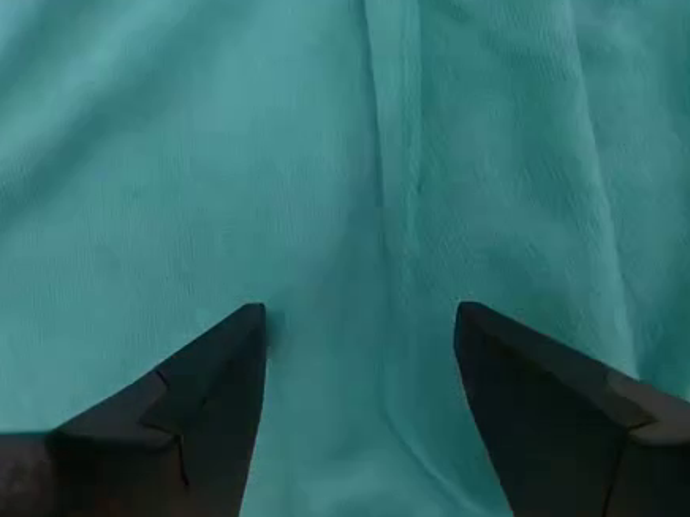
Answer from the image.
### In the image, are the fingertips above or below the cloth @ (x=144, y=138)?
below

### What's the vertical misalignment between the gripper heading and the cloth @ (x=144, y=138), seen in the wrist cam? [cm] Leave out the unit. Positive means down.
-3.6

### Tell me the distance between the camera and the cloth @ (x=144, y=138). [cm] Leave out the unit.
12.3

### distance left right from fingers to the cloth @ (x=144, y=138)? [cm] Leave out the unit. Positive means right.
-5.3

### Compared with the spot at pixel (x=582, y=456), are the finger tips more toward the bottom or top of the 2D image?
top

